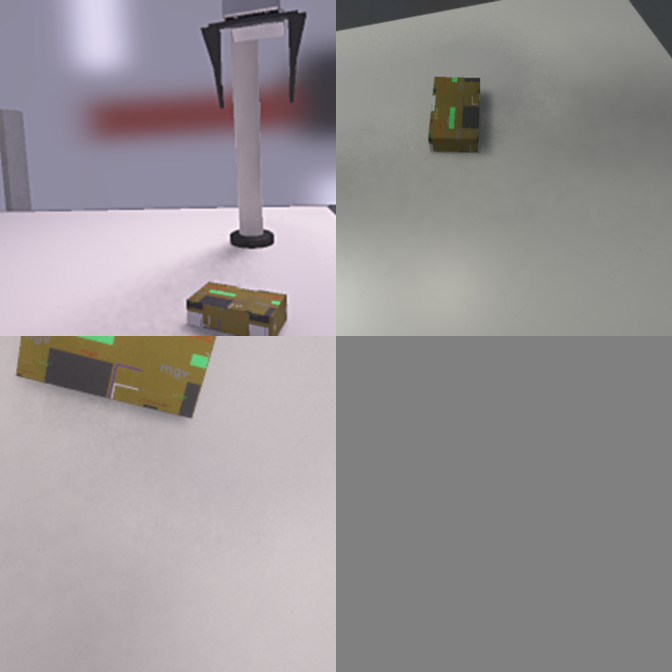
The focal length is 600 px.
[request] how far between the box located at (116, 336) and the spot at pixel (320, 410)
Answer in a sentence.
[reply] distance from the box located at (116, 336) to the spot at pixel (320, 410) is roughly 14.0 cm
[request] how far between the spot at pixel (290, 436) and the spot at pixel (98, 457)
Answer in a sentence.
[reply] distance from the spot at pixel (290, 436) to the spot at pixel (98, 457) is roughly 12.7 cm
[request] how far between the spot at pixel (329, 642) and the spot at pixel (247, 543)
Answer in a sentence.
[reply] distance from the spot at pixel (329, 642) to the spot at pixel (247, 543) is roughly 11.8 cm
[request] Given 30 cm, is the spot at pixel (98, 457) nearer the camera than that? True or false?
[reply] False
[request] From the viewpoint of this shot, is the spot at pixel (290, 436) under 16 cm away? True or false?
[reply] False
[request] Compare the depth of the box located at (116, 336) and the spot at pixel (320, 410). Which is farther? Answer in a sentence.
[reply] Of the box located at (116, 336) and the spot at pixel (320, 410), the one farther from the camera is the spot at pixel (320, 410).
